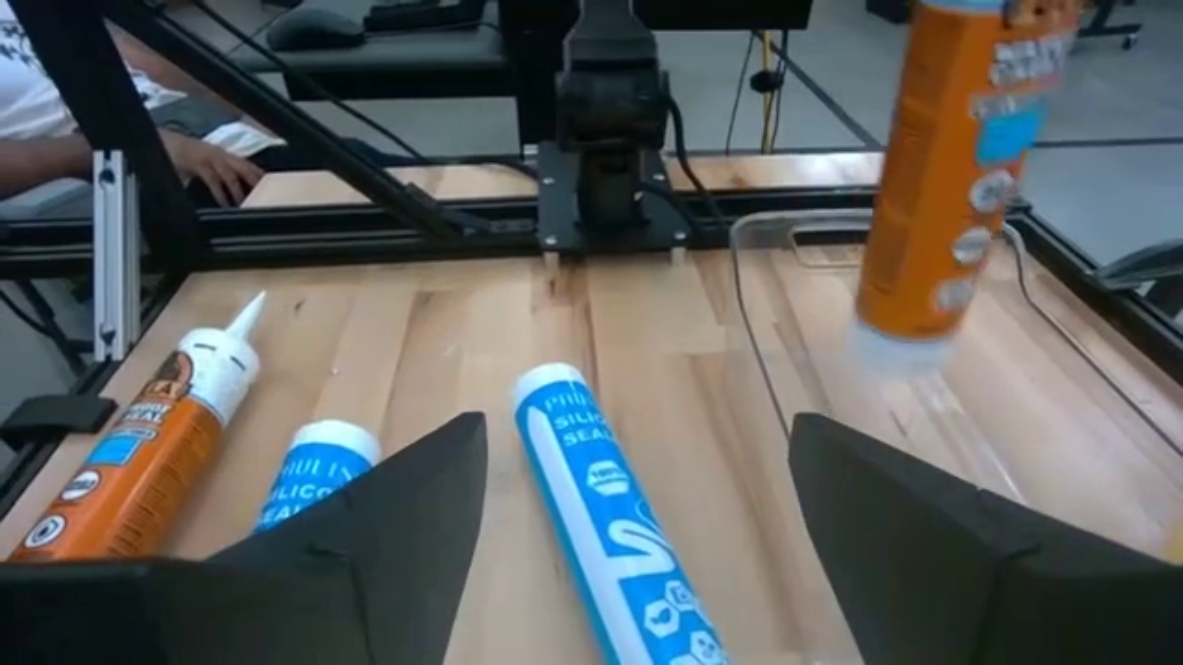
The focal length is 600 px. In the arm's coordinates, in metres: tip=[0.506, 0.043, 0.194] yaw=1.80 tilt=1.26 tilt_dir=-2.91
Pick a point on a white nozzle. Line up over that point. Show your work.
White nozzle: pixel (241, 326)
Where the gripper would land: below the picture
Gap right in the picture ≈ -0.249 m
Gap up in the picture ≈ 0.248 m
Picture right, in the arm's axes = (cos(yaw), sin(yaw)) = (cos(1.80), sin(1.80)) = (-0.227, 0.974)
Picture up, in the arm's axes = (-sin(yaw), cos(yaw)) = (-0.974, -0.227)
Move = gap right * picture right + gap up * picture up = -0.249 * (-0.227, 0.974) + 0.248 * (-0.974, -0.227) = (-0.185, -0.299) m
Goal = tip + move = (0.506, 0.043) + (-0.185, -0.299) = (0.321, -0.256) m
Distance to move = sqrt((-0.185)^2 + (-0.299)^2) = 0.352 m
Lined up before the move (within 0.02 m)? 0.352 >= 0.02, so no
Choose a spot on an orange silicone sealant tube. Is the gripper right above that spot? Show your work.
Orange silicone sealant tube: pixel (104, 519)
Where the gripper would land: below the picture
Gap right in the picture ≈ -0.238 m
Gap up in the picture ≈ 0.089 m
Picture right, in the arm's axes = (cos(yaw), sin(yaw)) = (cos(1.80), sin(1.80)) = (-0.227, 0.974)
Picture up, in the arm's axes = (-sin(yaw), cos(yaw)) = (-0.974, -0.227)
Move = gap right * picture right + gap up * picture up = -0.238 * (-0.227, 0.974) + 0.089 * (-0.974, -0.227) = (-0.033, -0.252) m
Goal = tip + move = (0.506, 0.043) + (-0.033, -0.252) = (0.473, -0.209) m
Distance to move = sqrt((-0.033)^2 + (-0.252)^2) = 0.254 m
Lined up (within 0.02 m)? 0.254 >= 0.02, so no
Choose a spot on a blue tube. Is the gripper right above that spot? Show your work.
Blue tube: pixel (642, 606)
Where the gripper would land: below the picture
Gap right in the picture ≈ 0.010 m
Gap up in the picture ≈ 0.049 m
Picture right, in the arm's axes = (cos(yaw), sin(yaw)) = (cos(1.80), sin(1.80)) = (-0.227, 0.974)
Picture up, in the arm's axes = (-sin(yaw), cos(yaw)) = (-0.974, -0.227)
Move = gap right * picture right + gap up * picture up = 0.010 * (-0.227, 0.974) + 0.049 * (-0.974, -0.227) = (-0.050, -0.001) m
Goal = tip + move = (0.506, 0.043) + (-0.050, -0.001) = (0.456, 0.042) m
Distance to move = sqrt((-0.050)^2 + (-0.001)^2) = 0.050 m
Lined up (within 0.02 m)? 0.050 >= 0.02, so no
